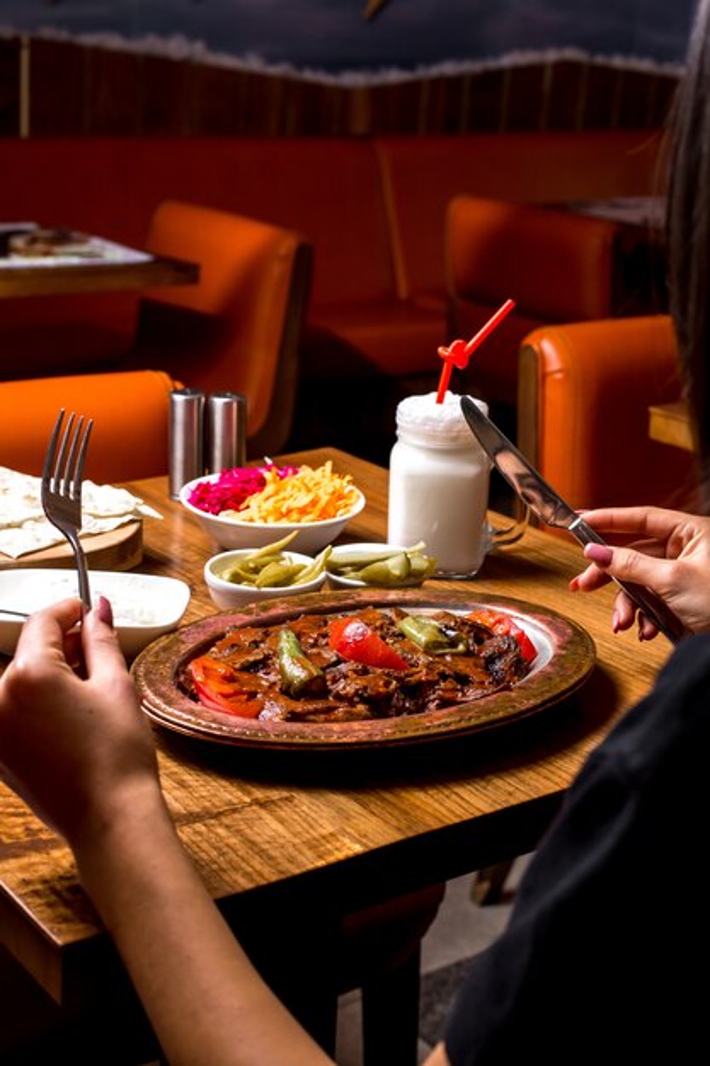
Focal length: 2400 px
Physically, the white yogurt drink at x=440, y=484 is about 0.4 feet in length.
The real-world length of the copper serving plate at x=404, y=729 comes to approximately 0.9 feet.
The image puts the white bowl with shredded carrot at x=273, y=504 at a depth of 5.6 feet.
The object referred to as the white bowl with shredded carrot at x=273, y=504 is roughly 0.4 feet long.
The white yogurt drink at x=440, y=484 measures 0.2 feet across.
A string stretched from the copper serving plate at x=404, y=729 to the silver knife at x=559, y=511 would measure 0.8 feet.
The width across the silver fork at x=67, y=489 works out to 0.1 feet.
